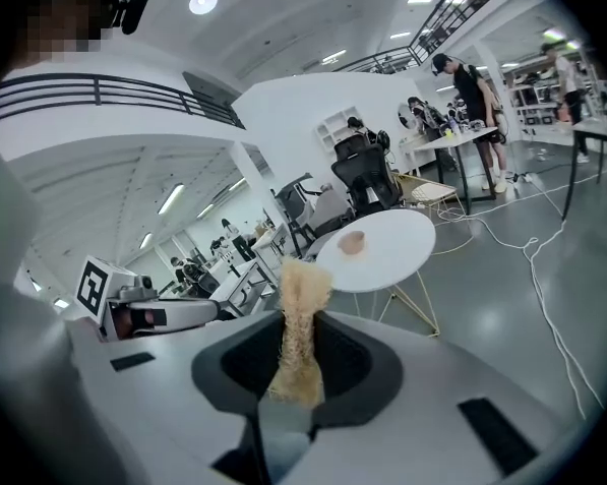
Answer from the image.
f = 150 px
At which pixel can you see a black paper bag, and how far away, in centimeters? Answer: Not in the image
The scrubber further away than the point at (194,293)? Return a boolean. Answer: False
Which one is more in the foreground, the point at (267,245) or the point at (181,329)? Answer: point at (181,329)
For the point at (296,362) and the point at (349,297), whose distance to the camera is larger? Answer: point at (349,297)
